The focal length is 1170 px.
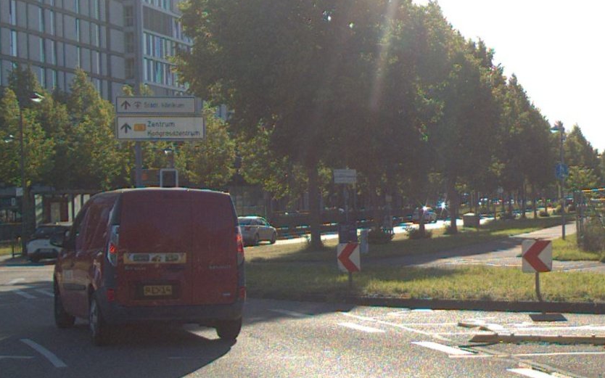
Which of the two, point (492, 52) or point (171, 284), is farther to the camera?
point (492, 52)

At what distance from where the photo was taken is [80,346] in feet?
46.7

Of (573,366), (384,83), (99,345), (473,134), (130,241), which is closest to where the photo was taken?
(573,366)

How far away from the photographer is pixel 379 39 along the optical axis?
4590 centimetres

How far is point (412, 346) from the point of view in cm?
1347

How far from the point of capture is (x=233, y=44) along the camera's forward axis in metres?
41.4

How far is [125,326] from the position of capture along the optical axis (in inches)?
521

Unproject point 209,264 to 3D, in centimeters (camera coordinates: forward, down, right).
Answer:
(1353, 82, -104)

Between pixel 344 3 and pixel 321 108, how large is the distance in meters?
3.61

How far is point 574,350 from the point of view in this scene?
12.5 meters

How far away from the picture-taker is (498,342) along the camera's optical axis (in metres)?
13.7

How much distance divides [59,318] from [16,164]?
178ft

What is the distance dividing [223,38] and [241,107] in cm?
434

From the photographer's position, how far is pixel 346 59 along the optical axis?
41838mm

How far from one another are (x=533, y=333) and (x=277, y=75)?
89.5 feet

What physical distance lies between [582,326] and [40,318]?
8.50m

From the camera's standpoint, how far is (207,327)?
14.2 m

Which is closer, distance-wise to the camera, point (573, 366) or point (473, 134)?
point (573, 366)

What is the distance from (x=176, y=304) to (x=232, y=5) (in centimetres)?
2889

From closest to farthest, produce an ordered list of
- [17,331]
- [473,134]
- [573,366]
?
1. [573,366]
2. [17,331]
3. [473,134]

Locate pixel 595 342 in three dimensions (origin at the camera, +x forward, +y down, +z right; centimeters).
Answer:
(1307, 167, 333)

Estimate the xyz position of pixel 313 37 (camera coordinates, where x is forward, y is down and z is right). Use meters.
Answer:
(41.56, -5.07, 0.41)

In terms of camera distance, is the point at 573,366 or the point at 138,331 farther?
the point at 138,331
